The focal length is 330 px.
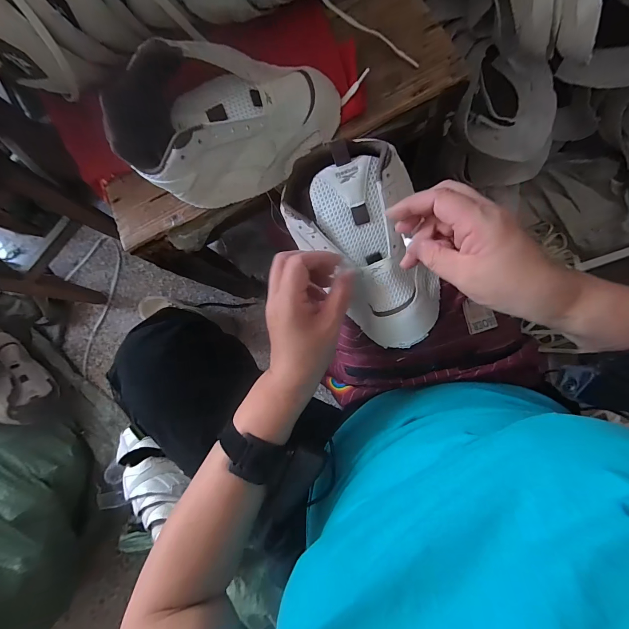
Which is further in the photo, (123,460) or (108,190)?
(123,460)

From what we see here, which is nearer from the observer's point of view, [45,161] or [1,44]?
[1,44]

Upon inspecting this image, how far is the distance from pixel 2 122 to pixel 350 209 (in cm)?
74.8

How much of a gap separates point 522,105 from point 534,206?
24.8 cm

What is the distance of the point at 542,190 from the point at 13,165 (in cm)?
96.5

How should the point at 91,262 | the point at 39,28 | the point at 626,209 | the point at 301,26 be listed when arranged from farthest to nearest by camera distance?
the point at 91,262 → the point at 626,209 → the point at 301,26 → the point at 39,28

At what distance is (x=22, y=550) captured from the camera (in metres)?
0.615

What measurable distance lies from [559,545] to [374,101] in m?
0.398

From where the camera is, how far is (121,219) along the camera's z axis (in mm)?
389

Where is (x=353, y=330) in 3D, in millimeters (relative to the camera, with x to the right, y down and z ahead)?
(46, 18, 387)

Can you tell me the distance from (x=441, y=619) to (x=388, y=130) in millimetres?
412

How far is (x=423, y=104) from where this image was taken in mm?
364

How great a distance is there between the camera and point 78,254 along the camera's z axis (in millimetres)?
930

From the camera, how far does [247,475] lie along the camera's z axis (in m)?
0.289

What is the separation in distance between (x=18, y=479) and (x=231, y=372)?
649 millimetres

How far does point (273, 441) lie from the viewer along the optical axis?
301 millimetres

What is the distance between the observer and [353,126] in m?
0.363

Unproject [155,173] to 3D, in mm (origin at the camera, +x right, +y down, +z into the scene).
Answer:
(-153, -136, 319)

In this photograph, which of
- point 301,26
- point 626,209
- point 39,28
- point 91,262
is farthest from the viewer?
point 91,262

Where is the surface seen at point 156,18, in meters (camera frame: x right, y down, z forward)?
(-0.163, -0.304, 0.341)

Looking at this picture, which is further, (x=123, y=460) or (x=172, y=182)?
(x=123, y=460)

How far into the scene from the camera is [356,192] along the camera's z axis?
0.322m

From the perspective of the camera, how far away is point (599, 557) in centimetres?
14.4
